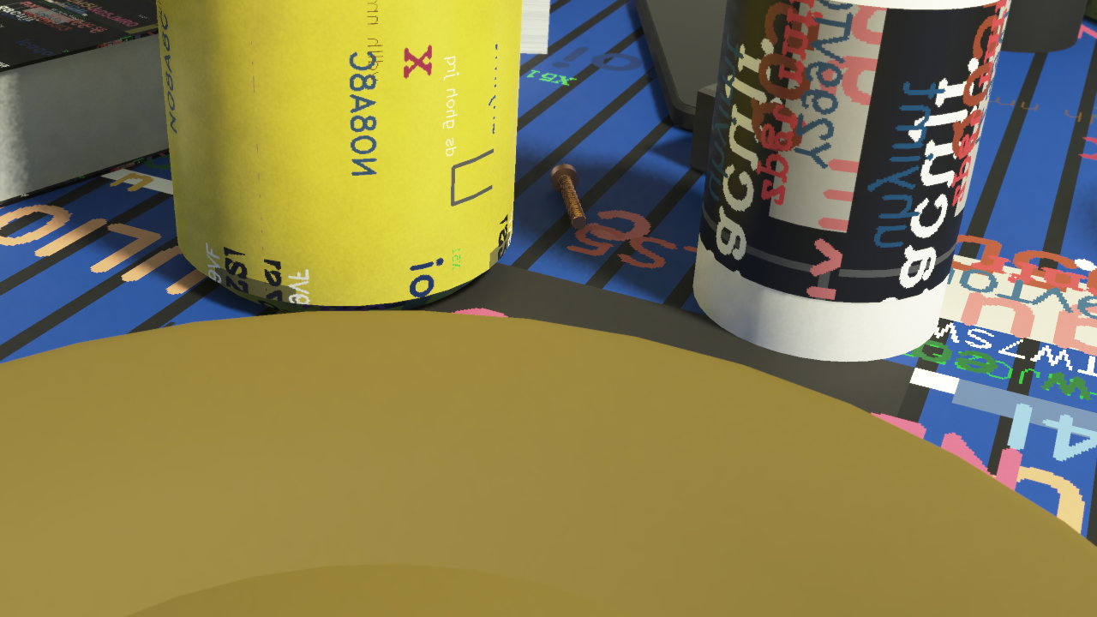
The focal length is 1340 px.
[request] I want the one farther from the camera, the point at 517,526 or the bolt at pixel 567,187.
A: the bolt at pixel 567,187
B: the point at 517,526
[reply] A
[request] Compute the depth of the point at 231,265 in camera coordinates.
A: 11.7 in
B: 23.3 in
[reply] A
[request] How far does the point at 149,86 lie from the point of view of this shot?
A: 8.3 in
B: 14.4 in
[reply] B
[request] The point at 683,133 closer than the point at 705,413?
A: No
B: Yes
[reply] A
[request] The point at 761,438 is how far from the camera?
A: 9.3 in
B: 2.8 in
C: 6.3 in
D: 4.2 in
[reply] A
[request] Is the point at 272,81 out past 17 in from the camera?
A: Yes
B: No
[reply] B
[request] How far is the bolt at pixel 567,187 from the point at 272,81?
A: 8.4 in
B: 4.2 in
[reply] B
